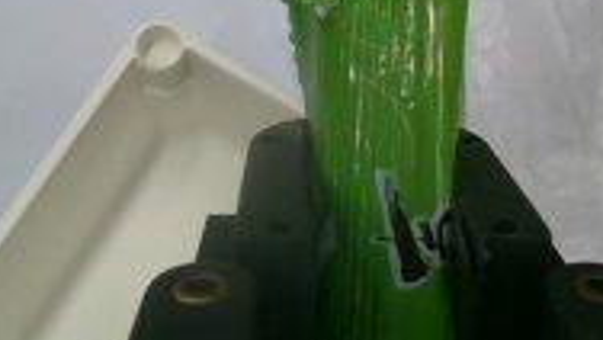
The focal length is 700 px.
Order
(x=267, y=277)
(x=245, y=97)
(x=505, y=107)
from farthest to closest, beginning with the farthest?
(x=505, y=107), (x=245, y=97), (x=267, y=277)

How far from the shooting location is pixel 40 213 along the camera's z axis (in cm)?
24.5

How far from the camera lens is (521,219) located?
0.266 ft

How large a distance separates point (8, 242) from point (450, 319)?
0.183 metres

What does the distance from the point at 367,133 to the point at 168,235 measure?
237 millimetres

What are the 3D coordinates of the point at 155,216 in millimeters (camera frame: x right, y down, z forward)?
(-66, 21, 315)

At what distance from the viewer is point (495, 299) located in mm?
78

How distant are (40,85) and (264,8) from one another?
4.44 inches

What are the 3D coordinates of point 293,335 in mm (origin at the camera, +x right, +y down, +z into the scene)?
(-1, 18, 78)

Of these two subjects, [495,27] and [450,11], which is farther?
[495,27]

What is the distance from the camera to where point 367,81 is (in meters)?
0.089

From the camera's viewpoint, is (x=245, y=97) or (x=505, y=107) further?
(x=505, y=107)

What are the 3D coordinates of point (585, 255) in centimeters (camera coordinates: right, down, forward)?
(13.7, 4.1, 33.8)

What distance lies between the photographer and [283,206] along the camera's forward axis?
0.272 ft

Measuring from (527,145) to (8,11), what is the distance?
25.8 centimetres

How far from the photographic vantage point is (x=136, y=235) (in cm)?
31.3

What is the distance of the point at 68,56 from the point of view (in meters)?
0.325

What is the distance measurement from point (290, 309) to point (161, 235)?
0.245m

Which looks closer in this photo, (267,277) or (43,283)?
(267,277)

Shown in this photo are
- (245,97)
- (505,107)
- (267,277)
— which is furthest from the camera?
(505,107)

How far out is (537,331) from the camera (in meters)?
0.077

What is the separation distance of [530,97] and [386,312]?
278mm

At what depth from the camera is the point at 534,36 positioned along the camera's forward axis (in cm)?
34.3
